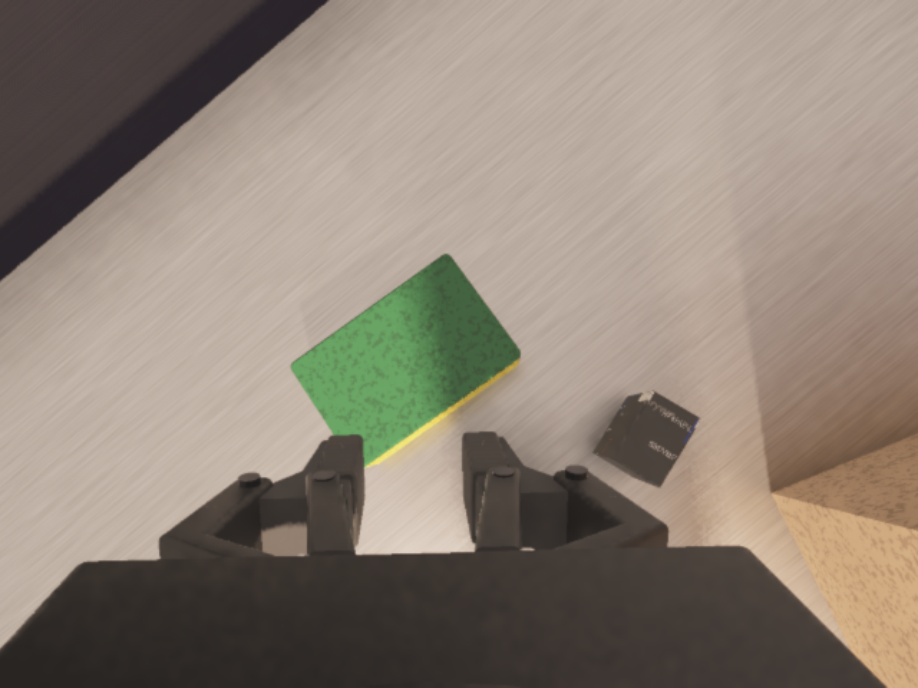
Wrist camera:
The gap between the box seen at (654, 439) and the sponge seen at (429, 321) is 0.051 m.
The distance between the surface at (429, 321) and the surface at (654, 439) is 0.103 m.
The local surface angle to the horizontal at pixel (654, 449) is 0°.
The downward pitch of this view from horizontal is 82°.
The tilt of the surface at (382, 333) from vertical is 90°.
